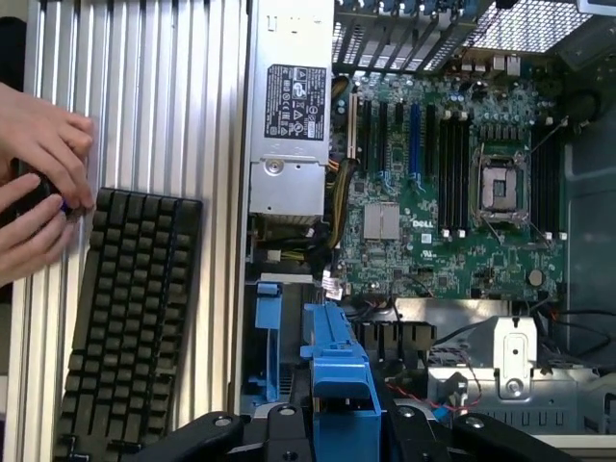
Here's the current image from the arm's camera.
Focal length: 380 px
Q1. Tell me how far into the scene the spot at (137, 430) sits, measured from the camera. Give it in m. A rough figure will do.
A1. 0.43

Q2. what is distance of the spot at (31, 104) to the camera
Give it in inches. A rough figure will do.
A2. 17

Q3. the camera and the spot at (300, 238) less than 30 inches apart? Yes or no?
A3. Yes.

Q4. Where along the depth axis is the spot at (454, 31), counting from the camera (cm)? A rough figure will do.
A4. 39

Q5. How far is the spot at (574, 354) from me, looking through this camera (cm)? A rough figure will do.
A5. 46

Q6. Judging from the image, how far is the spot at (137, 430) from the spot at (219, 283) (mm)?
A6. 190

